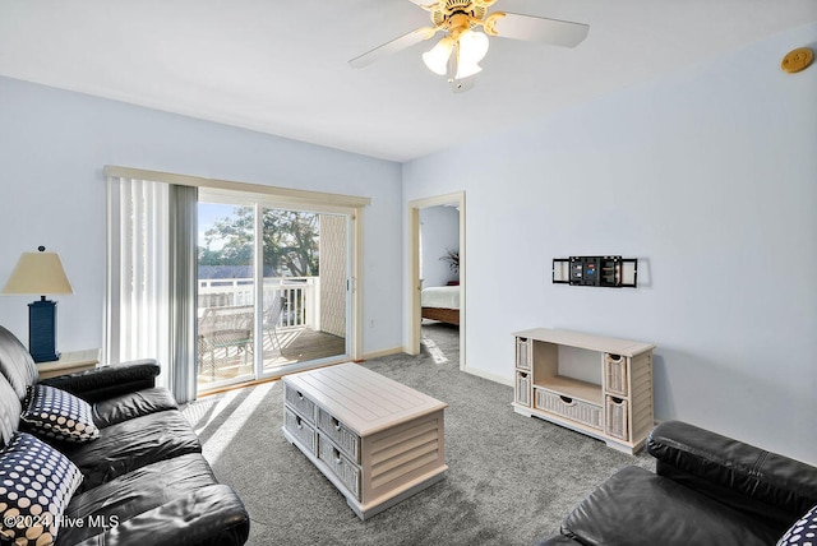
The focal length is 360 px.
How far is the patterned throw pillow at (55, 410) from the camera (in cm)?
163.4
